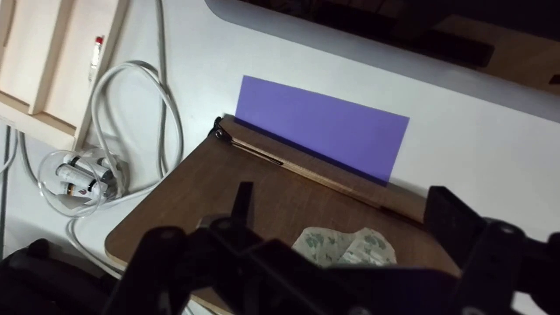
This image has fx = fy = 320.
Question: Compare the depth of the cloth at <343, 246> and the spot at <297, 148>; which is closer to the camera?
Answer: The cloth at <343, 246>

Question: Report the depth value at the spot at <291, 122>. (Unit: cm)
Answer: 49.2 centimetres

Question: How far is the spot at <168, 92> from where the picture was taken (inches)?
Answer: 20.4 inches

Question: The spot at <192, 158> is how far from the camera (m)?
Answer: 0.440 metres

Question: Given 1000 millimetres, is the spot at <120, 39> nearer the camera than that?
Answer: Yes

